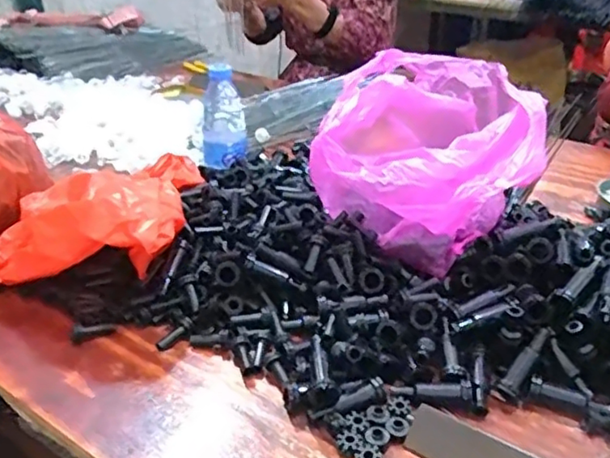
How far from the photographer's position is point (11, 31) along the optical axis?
135.1 cm

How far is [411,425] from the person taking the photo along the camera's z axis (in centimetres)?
47.9

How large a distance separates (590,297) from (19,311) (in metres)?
0.534

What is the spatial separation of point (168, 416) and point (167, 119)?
27.91 inches

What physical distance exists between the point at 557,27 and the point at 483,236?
2350 mm

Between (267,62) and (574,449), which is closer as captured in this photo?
(574,449)

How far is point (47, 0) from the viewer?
5.475 ft

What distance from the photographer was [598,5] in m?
1.846

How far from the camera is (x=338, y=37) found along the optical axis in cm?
138.1

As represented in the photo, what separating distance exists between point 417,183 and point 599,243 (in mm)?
187

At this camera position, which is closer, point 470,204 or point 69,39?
point 470,204

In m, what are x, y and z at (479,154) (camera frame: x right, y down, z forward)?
(0.161, -0.068, 0.563)

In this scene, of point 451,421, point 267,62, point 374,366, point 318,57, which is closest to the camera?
point 451,421

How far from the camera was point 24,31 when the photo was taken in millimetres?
1376

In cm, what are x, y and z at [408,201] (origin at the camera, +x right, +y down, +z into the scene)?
(9.6, -2.6, 56.5)

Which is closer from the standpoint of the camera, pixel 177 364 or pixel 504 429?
pixel 504 429

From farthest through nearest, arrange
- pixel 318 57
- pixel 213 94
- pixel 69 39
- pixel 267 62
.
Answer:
pixel 267 62 > pixel 318 57 > pixel 69 39 > pixel 213 94

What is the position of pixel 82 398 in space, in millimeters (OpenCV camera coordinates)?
(-188, 143, 514)

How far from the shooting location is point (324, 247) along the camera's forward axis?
0.597 meters

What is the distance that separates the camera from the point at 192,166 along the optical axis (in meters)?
0.789

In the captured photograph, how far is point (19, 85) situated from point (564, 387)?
1.215 m

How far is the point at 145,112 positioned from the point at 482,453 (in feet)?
2.825

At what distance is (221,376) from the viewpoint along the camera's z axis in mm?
538
